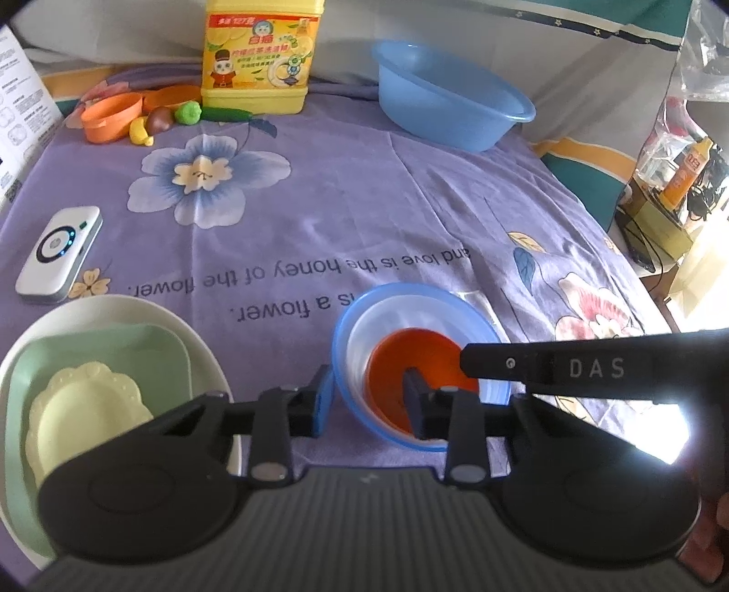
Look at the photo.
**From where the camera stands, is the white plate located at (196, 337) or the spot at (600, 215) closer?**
the white plate located at (196, 337)

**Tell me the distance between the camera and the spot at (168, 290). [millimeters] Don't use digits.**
two hundred thirteen millimetres

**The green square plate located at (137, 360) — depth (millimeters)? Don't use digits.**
one hundred sixty-five millimetres

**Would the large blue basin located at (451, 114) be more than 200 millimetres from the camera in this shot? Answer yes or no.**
yes

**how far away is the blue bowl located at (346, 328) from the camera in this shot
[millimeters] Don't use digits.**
one hundred seventy millimetres

